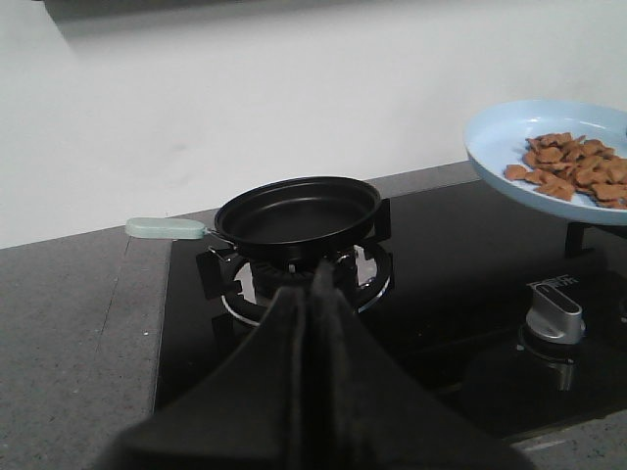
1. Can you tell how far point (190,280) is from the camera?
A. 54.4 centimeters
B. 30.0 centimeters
A
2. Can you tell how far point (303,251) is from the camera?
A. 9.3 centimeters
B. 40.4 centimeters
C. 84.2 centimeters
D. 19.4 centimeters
B
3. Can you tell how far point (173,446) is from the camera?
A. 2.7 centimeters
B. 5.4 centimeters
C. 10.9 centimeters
B
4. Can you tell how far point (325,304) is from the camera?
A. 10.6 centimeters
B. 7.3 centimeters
A
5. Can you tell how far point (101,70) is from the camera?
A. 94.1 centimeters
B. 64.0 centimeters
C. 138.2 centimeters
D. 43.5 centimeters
B
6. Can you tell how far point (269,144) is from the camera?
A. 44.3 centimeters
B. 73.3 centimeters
B
